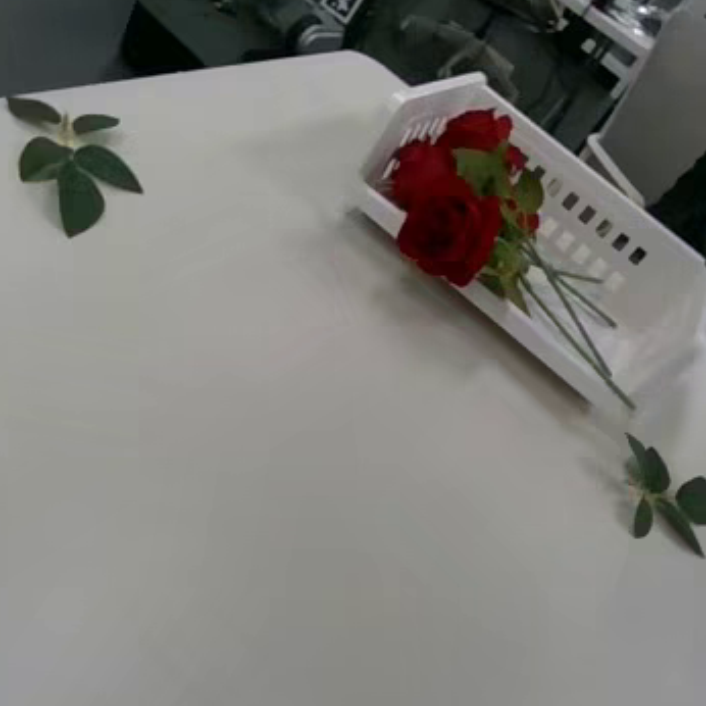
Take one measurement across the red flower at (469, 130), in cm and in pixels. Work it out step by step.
True size ≈ 6.8 cm
Edge pixels: (443, 130), (509, 130)
Size in pixels = 509 - 443 = 66 px
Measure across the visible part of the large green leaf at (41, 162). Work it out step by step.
True size ≈ 2.9 cm
Edge pixels: (23, 151), (56, 171)
Size in pixels = √((56 - 23)² + (171 - 151)²) = 39 px
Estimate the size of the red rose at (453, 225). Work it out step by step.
True size ≈ 8.2 cm
Edge pixels: (428, 273), (472, 190)
Size in pixels = √((472 - 428)² + (273 - 190)²) = 94 px
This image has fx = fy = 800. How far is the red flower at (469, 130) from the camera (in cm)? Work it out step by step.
Depth = focal length × true size / size in pixels = 800 × 6.8 / 66 = 82.4 cm
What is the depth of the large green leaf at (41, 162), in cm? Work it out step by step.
Depth = focal length × true size / size in pixels = 800 × 2.9 / 39 = 59.5 cm
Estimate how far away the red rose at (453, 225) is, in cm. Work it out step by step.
Depth = focal length × true size / size in pixels = 800 × 8.2 / 94 = 69.8 cm
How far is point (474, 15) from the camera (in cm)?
466.7
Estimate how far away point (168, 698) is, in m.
0.374
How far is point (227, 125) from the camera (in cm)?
79.5
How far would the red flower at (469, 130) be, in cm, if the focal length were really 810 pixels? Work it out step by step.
Depth = focal length × true size / size in pixels = 810 × 6.8 / 66 = 83.5 cm
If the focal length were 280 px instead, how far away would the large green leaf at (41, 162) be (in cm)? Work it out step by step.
Depth = focal length × true size / size in pixels = 280 × 2.9 / 39 = 20.8 cm
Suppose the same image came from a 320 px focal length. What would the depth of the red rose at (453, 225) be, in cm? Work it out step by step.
Depth = focal length × true size / size in pixels = 320 × 8.2 / 94 = 27.9 cm
